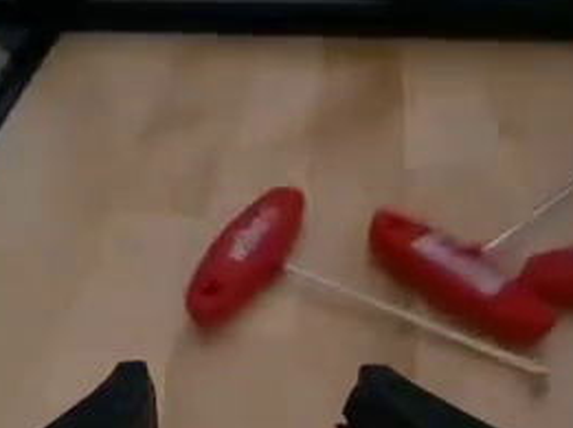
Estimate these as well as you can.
length (the red handle at pixel column 433, row 264)	7.4 cm
spatial distance the thin shaft at pixel column 521, row 363 to the red handle at pixel column 433, row 264	4.6 cm
